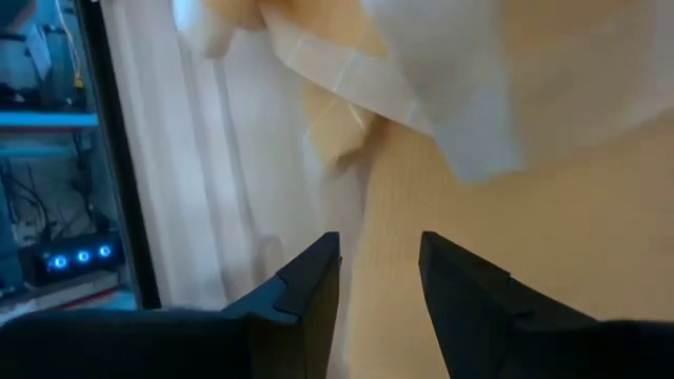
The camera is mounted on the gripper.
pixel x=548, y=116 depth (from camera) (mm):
135
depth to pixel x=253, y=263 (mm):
270
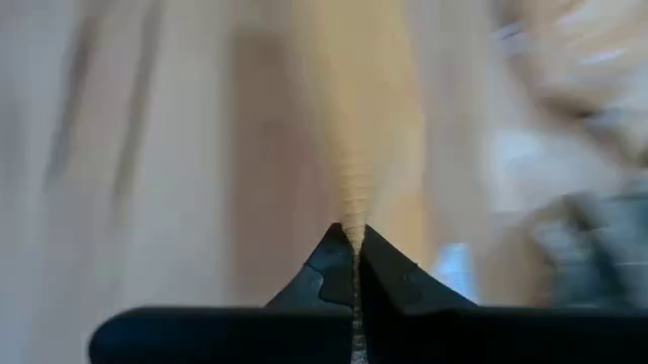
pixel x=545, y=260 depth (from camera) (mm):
297
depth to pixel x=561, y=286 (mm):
274
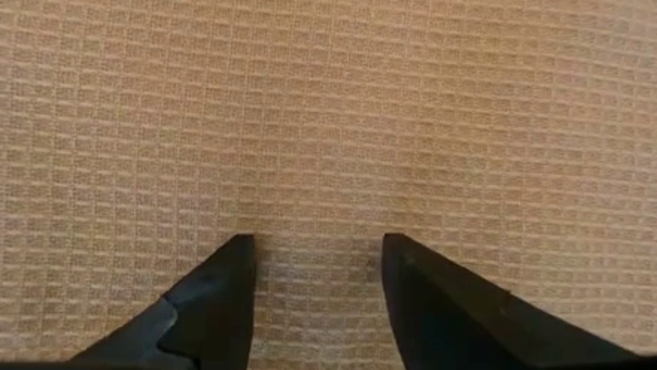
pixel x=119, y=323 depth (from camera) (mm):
100
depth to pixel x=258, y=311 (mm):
107
